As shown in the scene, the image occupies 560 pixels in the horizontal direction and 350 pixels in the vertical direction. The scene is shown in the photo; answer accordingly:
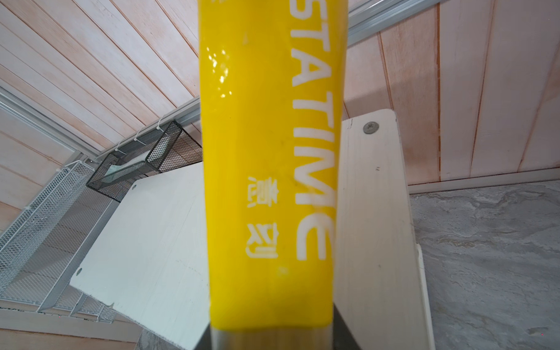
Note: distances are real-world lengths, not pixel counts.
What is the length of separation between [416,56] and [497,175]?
0.31 meters

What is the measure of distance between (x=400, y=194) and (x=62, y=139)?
0.88 meters

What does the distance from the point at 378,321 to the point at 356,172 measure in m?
0.09

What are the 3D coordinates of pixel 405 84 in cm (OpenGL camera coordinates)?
(20.2, 13.7, -34.0)

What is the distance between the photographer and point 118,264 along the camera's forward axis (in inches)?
11.09

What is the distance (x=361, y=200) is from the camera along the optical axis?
0.15m

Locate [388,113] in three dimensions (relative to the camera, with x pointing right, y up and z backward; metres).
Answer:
(0.093, 0.050, -0.182)

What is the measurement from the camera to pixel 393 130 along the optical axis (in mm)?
170

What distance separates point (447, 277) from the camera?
374 mm

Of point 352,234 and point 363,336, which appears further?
point 352,234

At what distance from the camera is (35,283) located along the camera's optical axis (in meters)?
0.53

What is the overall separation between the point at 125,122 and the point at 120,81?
13.3 centimetres

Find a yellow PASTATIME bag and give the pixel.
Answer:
[267, 152]

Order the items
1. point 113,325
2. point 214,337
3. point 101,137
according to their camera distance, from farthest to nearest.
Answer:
point 113,325 → point 101,137 → point 214,337

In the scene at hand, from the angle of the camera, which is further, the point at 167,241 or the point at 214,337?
the point at 167,241

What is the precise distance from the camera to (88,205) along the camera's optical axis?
646mm

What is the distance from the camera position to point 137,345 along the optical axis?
0.65m

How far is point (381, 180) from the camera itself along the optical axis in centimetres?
15.1
